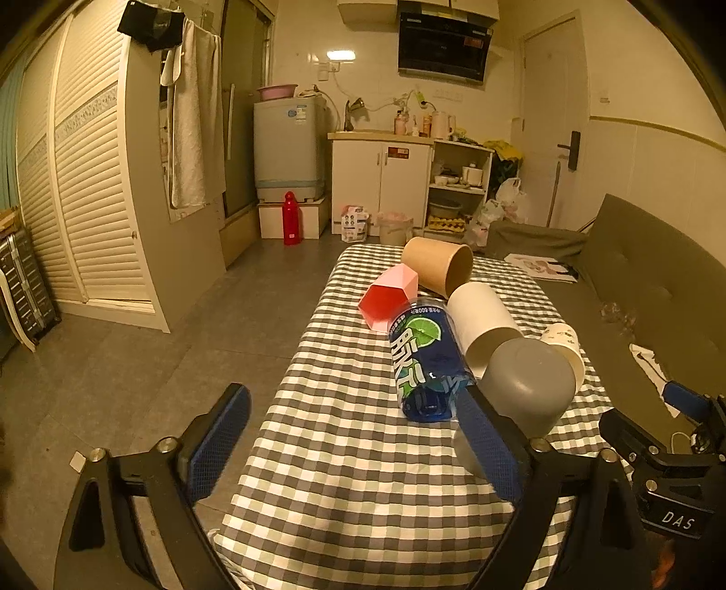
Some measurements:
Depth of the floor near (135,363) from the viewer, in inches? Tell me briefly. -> The distance between the lens and the floor near (135,363) is 35.8 in.
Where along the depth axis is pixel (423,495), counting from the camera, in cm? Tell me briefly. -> The depth of pixel (423,495) is 17.2 cm.
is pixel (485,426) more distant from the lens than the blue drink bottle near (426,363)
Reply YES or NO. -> NO
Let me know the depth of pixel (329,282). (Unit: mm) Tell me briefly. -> Pixel (329,282) is at a depth of 444 mm.
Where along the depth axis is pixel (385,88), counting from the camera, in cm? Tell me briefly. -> Pixel (385,88) lies at roughly 176.4 cm from the camera.
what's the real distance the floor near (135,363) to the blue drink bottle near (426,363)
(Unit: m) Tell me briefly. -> Going straight from the floor near (135,363) to the blue drink bottle near (426,363) covers 1.215 m.
